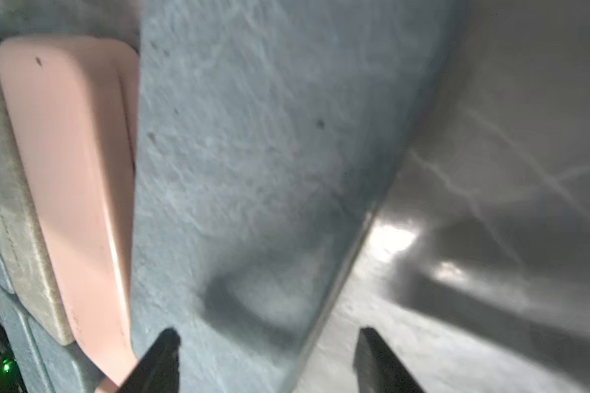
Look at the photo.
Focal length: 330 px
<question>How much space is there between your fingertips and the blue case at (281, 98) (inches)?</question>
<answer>2.7 in</answer>
